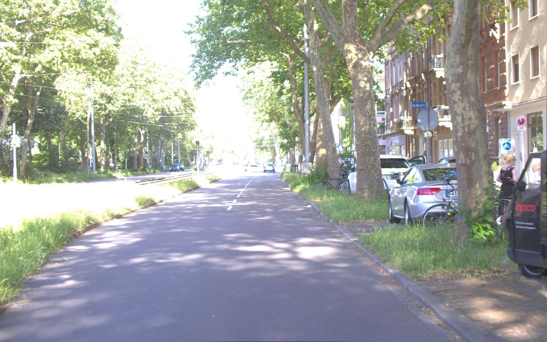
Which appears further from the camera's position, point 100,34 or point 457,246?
point 100,34

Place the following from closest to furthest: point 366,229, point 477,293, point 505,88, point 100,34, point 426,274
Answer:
point 477,293 → point 426,274 → point 366,229 → point 505,88 → point 100,34

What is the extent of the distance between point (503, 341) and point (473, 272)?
3991mm

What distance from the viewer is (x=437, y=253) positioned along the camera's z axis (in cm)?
1247

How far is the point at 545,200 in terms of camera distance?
10345 mm

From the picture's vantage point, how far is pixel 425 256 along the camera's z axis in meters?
12.6

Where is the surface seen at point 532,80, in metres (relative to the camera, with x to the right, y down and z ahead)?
(13.28, -4.40, 49.72)

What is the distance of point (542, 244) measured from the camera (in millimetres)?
10887

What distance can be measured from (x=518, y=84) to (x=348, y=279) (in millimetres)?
42322

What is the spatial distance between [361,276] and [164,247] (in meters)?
5.53

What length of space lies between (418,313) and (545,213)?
2.06 m

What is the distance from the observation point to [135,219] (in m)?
25.3

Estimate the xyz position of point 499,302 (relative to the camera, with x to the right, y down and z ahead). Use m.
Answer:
(2.28, 1.33, 9.74)

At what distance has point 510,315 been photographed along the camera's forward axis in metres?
8.94

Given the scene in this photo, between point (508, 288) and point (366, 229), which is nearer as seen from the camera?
point (508, 288)

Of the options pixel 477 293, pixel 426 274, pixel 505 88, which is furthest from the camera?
pixel 505 88

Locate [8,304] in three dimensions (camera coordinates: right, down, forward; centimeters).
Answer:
(-254, 131, 945)

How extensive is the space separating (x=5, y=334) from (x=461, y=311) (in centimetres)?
420

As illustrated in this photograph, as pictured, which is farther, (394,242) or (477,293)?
(394,242)

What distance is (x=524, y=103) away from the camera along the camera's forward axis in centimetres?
4948

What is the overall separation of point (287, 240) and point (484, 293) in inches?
348

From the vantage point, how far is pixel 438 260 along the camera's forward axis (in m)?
12.2

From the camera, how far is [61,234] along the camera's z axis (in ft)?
54.9
